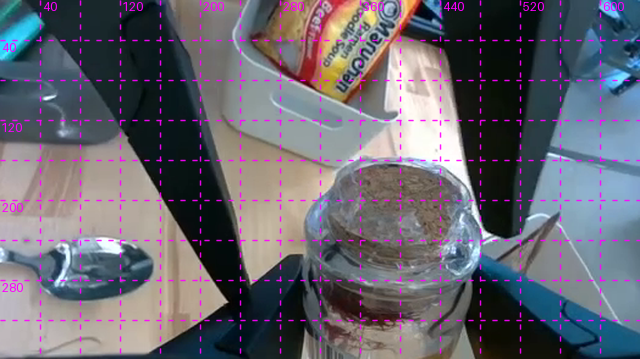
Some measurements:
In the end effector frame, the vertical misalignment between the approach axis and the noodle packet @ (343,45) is 2.6 inches up.
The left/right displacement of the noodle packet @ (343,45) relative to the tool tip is 0.7 inches left.
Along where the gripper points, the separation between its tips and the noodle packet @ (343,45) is 11.4 inches.
